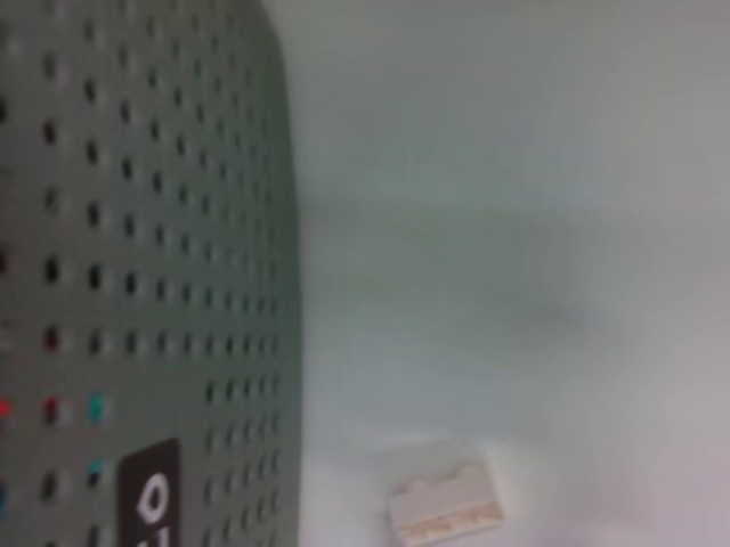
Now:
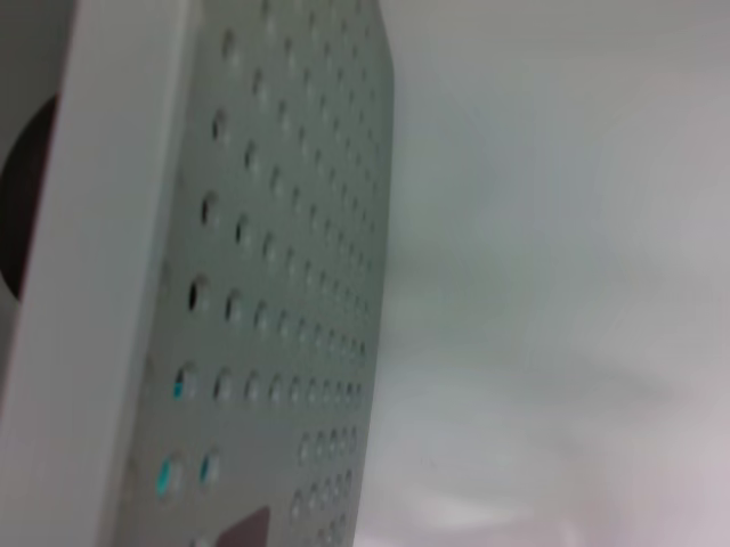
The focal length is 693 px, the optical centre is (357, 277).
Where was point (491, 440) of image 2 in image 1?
[410, 370]
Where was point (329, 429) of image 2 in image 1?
[242, 376]
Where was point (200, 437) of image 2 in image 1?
[83, 382]
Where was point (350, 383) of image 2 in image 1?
[263, 337]
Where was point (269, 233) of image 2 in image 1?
[132, 216]
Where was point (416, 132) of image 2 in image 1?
[310, 107]
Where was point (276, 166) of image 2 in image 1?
[130, 161]
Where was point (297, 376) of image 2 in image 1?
[191, 332]
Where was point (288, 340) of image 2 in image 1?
[173, 303]
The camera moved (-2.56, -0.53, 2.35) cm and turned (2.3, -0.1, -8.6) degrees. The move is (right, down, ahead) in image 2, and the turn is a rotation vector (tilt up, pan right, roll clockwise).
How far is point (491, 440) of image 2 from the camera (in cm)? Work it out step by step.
Match in image 1: (410, 370)
Lens distortion: small
Corrected for the turn = (410, 370) rotated by (-2.3, 0.1, 8.6) degrees = (395, 405)
Parallax in x = 395 - 491 = -96 px
Pixels from centre = 395 - 357 = 38 px
Depth = (focal length * move right - pixels from centre * move ahead) / parallax = (693 * (-2.56) - 38 * 2.35) / (-96) = (-1774.08 - 89.3) / (-96) = -1863.38 / (-96) = 19.4 cm
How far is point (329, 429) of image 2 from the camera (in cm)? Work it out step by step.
Match in image 1: (242, 376)
Lens distortion: small
Corrected for the turn = (242, 376) rotated by (-2.3, 0.1, 8.6) degrees = (227, 386)
Parallax in x = 227 - 329 = -102 px
Pixels from centre = 227 - 357 = -130 px
Depth = (focal length * move right - pixels from centre * move ahead) / parallax = (693 * (-2.56) - (-130) * 2.35) / (-102) = (-1774.08 - (-305.5)) / (-102) = -1468.58 / (-102) = 14.4 cm
